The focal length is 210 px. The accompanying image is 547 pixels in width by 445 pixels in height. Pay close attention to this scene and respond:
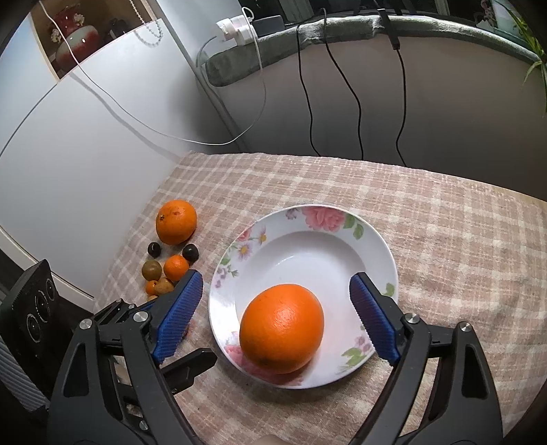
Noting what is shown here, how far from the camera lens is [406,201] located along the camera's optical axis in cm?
21.6

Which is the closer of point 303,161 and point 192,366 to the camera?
point 192,366

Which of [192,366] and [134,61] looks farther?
[134,61]

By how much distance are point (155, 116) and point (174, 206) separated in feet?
0.962

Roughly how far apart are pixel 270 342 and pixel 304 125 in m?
0.436

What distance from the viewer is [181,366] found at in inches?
3.91

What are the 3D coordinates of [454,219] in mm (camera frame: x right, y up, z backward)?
(204, 2, -176)

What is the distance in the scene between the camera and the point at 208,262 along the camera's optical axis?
10.87 inches

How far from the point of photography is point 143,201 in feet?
1.484

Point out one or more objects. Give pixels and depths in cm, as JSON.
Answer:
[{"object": "small tangerine", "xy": [176, 267], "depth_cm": 25.8}, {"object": "big orange", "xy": [282, 334], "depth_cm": 11.9}, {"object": "white flowered plate", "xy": [342, 223], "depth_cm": 20.2}]

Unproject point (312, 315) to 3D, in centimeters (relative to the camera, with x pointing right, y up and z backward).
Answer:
(2.6, -6.2, -13.1)

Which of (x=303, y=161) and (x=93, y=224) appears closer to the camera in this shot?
(x=303, y=161)

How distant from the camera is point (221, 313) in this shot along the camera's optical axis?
0.193 metres

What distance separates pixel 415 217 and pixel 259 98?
0.416 meters

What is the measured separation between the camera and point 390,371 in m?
0.126

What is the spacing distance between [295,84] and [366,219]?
1.005 ft

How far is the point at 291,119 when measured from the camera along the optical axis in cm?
44.0

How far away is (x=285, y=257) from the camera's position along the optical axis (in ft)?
0.749
